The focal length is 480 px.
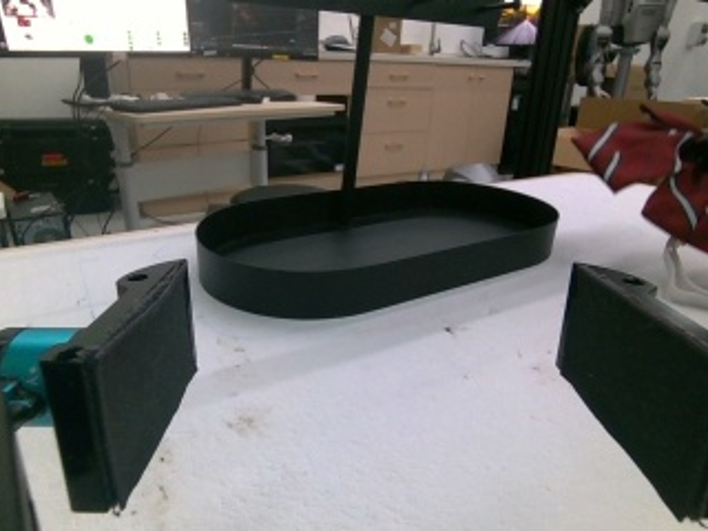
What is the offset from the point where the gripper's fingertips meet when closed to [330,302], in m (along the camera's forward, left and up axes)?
(0.163, 0.018, -0.013)

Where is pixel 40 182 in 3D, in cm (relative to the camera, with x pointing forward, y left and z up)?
(217.1, 147.2, 39.0)

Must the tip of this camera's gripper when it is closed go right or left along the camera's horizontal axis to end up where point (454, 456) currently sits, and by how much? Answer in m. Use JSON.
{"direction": "right", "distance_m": 0.034}

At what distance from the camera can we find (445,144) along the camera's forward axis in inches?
108.38

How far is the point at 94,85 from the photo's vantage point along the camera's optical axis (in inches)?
63.28

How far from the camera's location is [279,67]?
6.876 ft

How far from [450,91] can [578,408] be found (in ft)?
8.77

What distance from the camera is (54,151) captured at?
2111 millimetres

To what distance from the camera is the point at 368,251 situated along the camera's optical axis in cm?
39.9

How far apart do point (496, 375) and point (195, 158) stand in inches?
75.57

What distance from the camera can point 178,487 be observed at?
0.519 feet

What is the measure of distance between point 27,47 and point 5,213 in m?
0.51

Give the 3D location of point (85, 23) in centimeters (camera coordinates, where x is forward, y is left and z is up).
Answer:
(147.6, 85.6, 77.1)

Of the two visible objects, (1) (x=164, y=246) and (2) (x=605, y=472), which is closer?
(2) (x=605, y=472)

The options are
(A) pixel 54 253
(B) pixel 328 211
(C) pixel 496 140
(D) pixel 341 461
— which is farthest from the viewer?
(C) pixel 496 140

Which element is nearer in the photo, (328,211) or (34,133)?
(328,211)

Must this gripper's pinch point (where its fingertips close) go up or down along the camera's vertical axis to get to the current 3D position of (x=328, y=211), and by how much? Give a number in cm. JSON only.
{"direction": "up", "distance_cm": 5.7}

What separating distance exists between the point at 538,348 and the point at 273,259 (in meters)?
0.20

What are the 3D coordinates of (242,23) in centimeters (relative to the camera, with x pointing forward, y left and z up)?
(178.8, 42.3, 91.5)

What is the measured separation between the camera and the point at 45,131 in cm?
207.2

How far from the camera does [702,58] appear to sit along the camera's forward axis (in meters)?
3.19

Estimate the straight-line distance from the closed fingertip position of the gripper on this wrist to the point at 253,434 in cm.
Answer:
10.2

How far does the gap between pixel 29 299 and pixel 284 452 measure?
0.21m

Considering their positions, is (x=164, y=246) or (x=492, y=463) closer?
(x=492, y=463)

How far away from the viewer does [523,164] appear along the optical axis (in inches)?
61.41

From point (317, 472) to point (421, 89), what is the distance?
260.3 centimetres

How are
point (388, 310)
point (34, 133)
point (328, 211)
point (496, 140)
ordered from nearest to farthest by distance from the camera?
point (388, 310) → point (328, 211) → point (34, 133) → point (496, 140)
